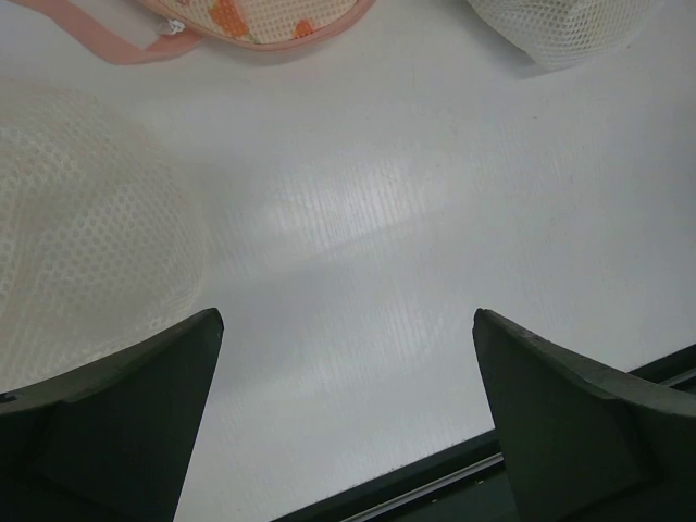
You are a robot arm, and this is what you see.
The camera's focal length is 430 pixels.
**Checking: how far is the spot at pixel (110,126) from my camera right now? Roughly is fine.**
21 centimeters.

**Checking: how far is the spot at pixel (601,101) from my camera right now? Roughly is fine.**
32 centimeters.

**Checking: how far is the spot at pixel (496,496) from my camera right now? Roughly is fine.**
34 centimeters.

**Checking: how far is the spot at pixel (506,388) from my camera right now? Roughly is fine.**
12 centimeters.

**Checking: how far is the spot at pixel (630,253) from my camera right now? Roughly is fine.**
34 centimeters.

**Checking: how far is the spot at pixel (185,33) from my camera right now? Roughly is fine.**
24 centimeters.

